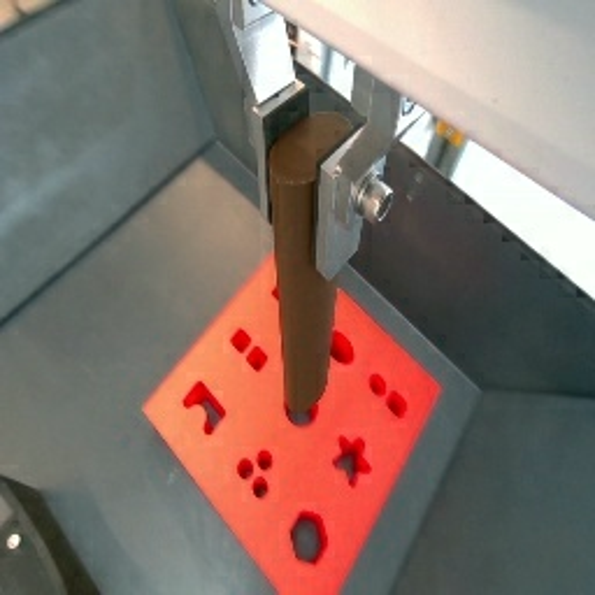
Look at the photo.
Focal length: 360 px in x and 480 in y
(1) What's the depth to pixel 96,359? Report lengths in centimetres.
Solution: about 44.3 cm
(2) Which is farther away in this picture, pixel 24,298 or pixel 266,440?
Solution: pixel 24,298
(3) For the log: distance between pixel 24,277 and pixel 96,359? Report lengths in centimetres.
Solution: about 12.7 cm
